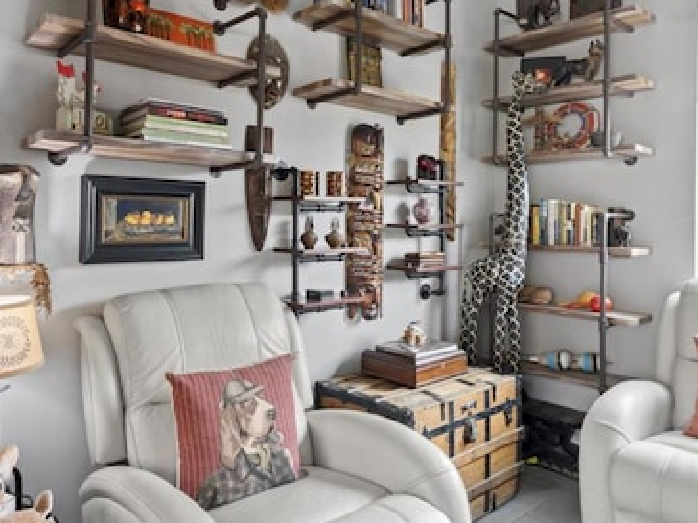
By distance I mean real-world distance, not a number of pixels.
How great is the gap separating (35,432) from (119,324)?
0.44 meters

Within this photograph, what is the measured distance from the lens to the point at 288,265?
8.30 feet

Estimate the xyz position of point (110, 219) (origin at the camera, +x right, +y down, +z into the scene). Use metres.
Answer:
(-0.82, -0.15, 1.97)

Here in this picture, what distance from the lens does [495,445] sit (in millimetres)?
2742

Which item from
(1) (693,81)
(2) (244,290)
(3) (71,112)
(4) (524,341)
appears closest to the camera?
(3) (71,112)

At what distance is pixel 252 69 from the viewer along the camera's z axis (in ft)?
6.77

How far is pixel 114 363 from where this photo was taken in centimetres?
181

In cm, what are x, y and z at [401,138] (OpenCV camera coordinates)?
(26, -63, 300)

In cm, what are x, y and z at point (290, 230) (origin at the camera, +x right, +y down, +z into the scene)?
(-26, -14, 254)

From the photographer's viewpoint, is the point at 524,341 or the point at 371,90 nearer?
the point at 371,90

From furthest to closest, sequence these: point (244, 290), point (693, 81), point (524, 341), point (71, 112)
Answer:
point (524, 341), point (693, 81), point (244, 290), point (71, 112)

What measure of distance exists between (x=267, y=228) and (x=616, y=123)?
1934 mm

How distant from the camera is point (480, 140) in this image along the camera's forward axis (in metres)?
3.42

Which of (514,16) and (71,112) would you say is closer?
(71,112)

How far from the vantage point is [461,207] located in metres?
3.33

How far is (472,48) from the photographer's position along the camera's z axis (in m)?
3.36

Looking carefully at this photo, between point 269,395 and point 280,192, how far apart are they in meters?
0.95

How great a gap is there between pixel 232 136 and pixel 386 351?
117 centimetres

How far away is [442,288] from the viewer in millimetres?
3223

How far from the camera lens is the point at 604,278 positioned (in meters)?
2.95

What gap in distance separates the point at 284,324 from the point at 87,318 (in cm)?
69

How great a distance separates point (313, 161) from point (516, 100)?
1.27 metres
